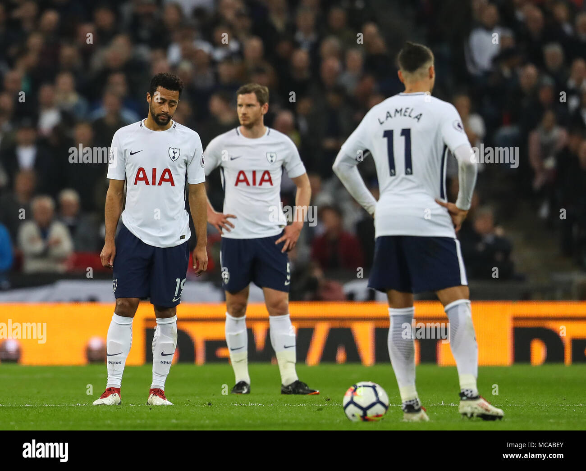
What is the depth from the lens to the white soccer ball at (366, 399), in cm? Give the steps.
Edge pixels: (342, 401), (389, 401)
True size across the view ≈ 28.1 cm
Apparent size = 389 − 342 = 47 px
Focal length ≈ 1000 px
Depth = focal length × true size ÷ apparent size = 1000 × 28.1 ÷ 47 = 597.9 cm
